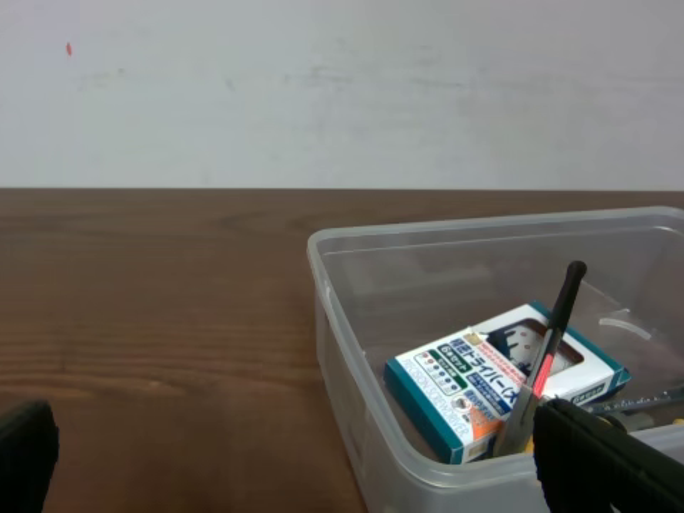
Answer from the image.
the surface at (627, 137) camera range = 65.6 cm
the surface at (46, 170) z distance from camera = 55.8 cm
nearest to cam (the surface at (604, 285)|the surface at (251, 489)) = the surface at (251, 489)
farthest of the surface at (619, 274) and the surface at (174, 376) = the surface at (619, 274)
